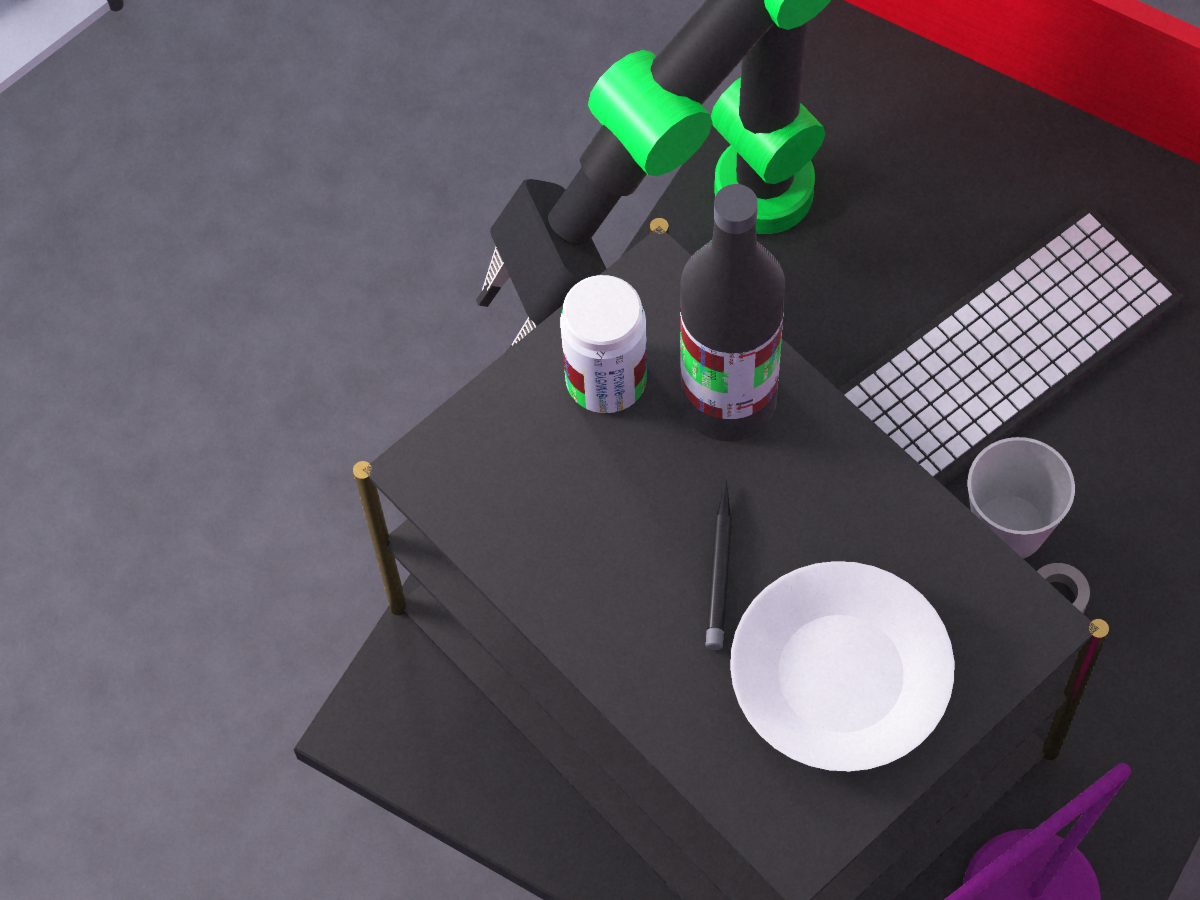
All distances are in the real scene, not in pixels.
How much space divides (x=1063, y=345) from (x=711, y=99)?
101.7cm

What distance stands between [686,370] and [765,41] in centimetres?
37.2

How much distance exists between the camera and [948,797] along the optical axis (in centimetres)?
206.3

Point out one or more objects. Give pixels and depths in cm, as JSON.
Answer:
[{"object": "plate", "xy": [842, 666], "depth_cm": 195.9}, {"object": "jar", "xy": [604, 344], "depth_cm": 195.4}]

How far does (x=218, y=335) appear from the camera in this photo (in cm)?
317.1

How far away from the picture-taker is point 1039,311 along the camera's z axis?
2395mm

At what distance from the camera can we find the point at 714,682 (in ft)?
6.43

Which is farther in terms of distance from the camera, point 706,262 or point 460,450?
point 460,450

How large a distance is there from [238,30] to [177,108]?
0.14 meters

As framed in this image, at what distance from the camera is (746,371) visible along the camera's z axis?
1.94 m

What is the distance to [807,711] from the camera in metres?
1.94

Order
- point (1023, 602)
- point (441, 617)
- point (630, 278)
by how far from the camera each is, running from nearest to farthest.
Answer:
point (1023, 602)
point (630, 278)
point (441, 617)

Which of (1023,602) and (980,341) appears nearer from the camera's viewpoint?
(1023,602)

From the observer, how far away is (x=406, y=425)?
3.11 metres

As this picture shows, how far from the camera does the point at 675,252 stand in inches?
83.46

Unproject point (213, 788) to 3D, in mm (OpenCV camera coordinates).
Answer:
(-433, 379, 2925)

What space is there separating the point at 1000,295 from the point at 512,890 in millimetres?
906

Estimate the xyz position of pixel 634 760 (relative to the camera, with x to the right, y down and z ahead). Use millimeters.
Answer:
(28, 248, 2084)
